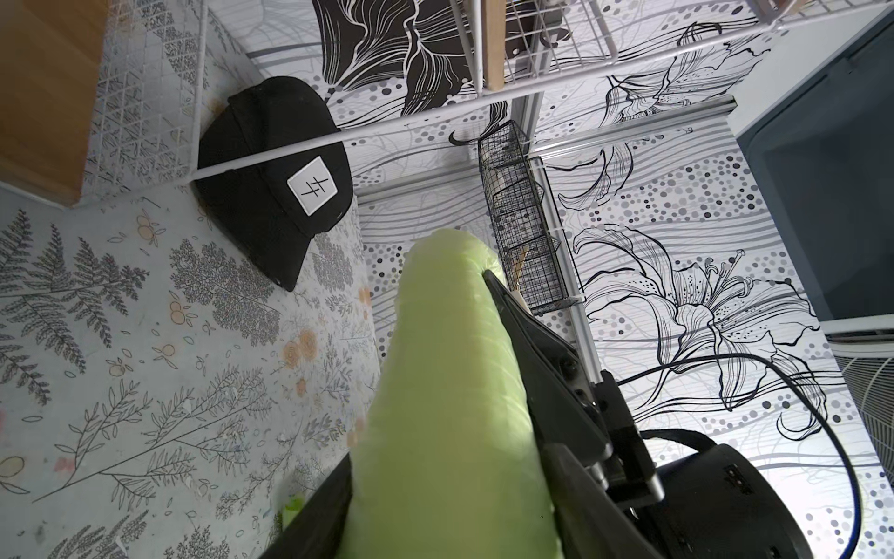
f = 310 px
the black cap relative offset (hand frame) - Left 18.9 centimeters; up 0.6 centimeters; forward 28.3 centimeters.
